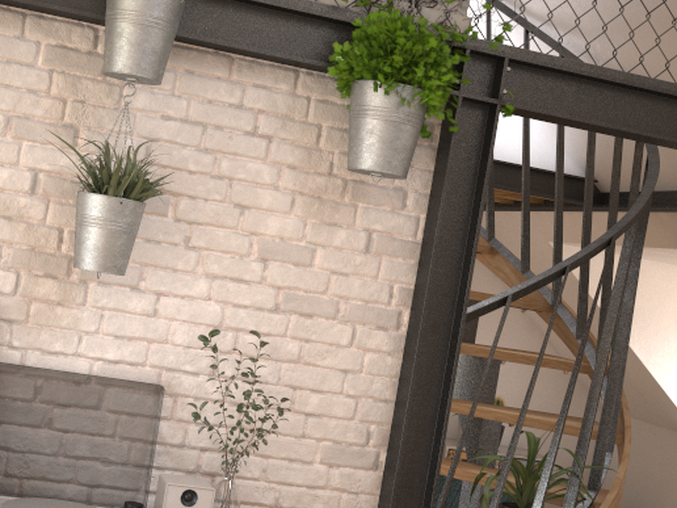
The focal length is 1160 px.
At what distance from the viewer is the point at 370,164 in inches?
127

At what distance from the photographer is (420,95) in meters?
3.19

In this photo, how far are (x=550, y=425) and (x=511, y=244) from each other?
140 inches

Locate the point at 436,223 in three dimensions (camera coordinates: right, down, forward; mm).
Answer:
(286, -90, 3467)

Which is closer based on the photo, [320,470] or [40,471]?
[40,471]

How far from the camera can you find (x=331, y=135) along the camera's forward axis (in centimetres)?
345

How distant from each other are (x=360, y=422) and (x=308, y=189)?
714mm

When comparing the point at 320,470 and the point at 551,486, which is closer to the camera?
the point at 320,470

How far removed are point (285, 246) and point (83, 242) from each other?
65 cm

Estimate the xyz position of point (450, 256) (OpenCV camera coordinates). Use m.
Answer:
(0.33, 0.01, 3.54)

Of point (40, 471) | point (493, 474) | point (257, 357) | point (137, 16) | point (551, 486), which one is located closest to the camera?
point (137, 16)

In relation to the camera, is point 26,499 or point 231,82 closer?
point 26,499

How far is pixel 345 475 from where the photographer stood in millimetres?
3502

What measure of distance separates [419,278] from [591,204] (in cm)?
197

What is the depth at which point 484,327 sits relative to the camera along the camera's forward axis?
348 inches

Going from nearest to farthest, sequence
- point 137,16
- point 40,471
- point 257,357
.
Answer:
point 137,16
point 40,471
point 257,357

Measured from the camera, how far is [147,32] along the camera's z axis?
118 inches

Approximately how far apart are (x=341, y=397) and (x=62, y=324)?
86 cm

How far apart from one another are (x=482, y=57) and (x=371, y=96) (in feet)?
1.63

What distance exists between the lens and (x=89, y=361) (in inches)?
128

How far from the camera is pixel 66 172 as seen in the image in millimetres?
3208

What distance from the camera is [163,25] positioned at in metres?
3.02

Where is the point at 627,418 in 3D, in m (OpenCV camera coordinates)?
(1.14, 0.65, 4.71)
